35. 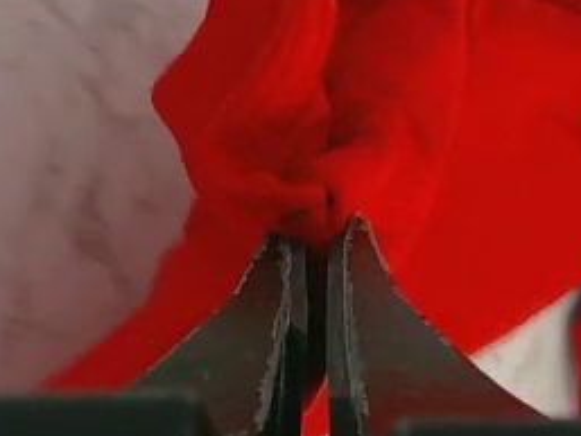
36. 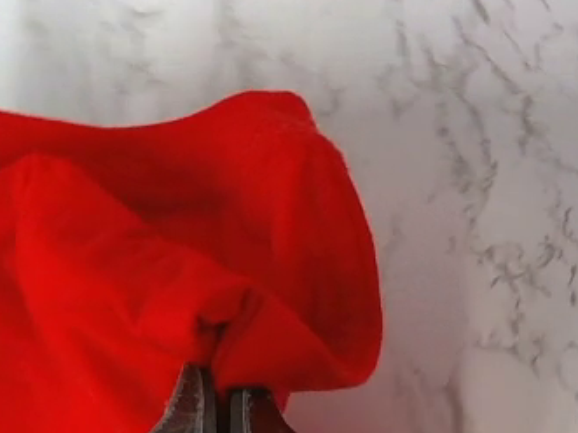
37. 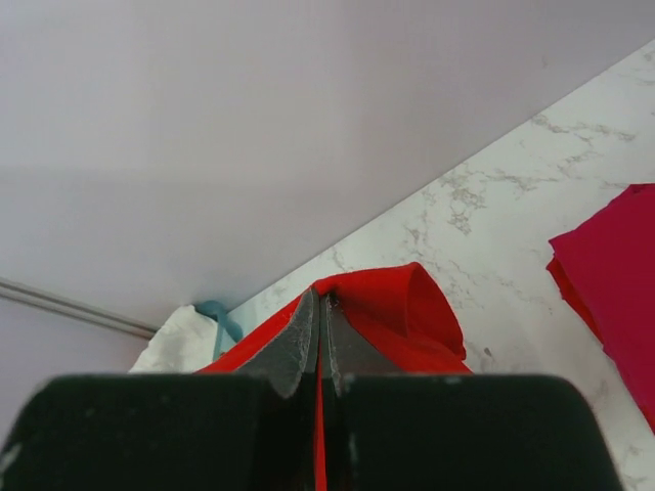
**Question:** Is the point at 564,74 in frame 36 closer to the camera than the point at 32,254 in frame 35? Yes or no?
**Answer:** Yes

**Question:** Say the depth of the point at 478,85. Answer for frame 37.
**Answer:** About 577 mm

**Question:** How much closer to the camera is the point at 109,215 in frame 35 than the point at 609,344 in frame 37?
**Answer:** 71 mm

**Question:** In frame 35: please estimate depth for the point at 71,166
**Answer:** About 276 mm

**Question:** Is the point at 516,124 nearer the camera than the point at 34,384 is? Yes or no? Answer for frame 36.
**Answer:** No

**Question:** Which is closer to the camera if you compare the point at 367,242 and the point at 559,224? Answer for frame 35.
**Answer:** The point at 367,242

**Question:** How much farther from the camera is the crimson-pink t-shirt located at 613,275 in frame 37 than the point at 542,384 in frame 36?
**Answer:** 135 mm

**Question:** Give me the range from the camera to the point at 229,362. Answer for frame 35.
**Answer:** About 88 mm

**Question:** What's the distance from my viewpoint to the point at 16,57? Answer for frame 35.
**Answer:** About 256 mm

